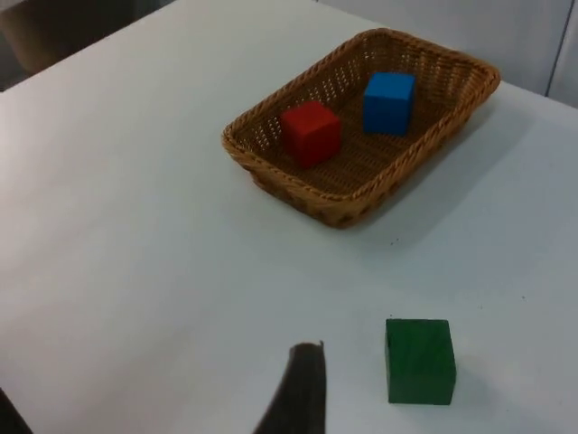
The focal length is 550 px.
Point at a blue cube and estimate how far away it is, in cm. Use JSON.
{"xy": [388, 97], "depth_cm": 61.9}
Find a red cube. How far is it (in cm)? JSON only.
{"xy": [310, 126], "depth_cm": 60.0}
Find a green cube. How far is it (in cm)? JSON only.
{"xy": [420, 361], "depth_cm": 41.7}
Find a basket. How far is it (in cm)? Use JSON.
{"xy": [468, 79], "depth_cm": 65.3}
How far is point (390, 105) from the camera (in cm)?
62.5
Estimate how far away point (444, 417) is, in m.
0.437
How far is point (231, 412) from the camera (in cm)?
45.6
